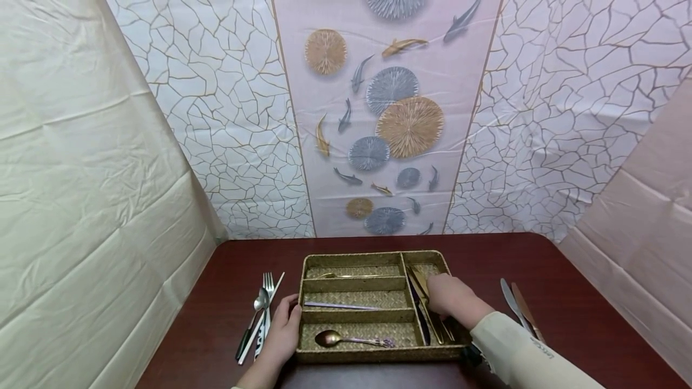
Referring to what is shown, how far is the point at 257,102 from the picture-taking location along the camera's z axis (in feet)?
1.806

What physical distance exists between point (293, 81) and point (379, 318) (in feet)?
1.904

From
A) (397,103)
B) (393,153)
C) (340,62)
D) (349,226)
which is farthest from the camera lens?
(349,226)

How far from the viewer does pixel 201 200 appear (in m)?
0.725

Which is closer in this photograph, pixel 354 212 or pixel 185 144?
pixel 185 144

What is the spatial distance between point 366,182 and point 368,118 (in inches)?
7.24

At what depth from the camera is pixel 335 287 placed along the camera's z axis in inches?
25.23

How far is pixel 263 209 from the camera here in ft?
2.424

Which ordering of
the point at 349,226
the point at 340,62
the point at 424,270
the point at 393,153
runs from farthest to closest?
1. the point at 349,226
2. the point at 424,270
3. the point at 393,153
4. the point at 340,62

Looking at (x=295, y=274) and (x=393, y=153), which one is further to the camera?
(x=295, y=274)

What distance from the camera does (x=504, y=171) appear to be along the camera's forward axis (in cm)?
65.4

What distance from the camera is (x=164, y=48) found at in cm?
48.7

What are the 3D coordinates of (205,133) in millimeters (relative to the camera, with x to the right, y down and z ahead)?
(-303, -152, 589)

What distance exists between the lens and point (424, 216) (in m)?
0.769

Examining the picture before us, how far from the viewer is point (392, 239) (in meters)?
0.793

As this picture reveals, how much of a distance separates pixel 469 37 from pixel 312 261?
0.652 m

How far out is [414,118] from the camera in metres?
0.573

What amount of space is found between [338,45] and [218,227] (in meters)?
0.661

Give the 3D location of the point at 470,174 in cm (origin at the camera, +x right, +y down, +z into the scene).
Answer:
(33.4, -5.5, 66.6)

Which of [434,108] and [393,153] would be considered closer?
[434,108]

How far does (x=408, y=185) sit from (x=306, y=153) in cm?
28.2

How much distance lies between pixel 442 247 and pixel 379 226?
0.617 feet

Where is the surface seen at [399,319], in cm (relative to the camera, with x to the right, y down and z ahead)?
(12.9, 30.2, 56.9)
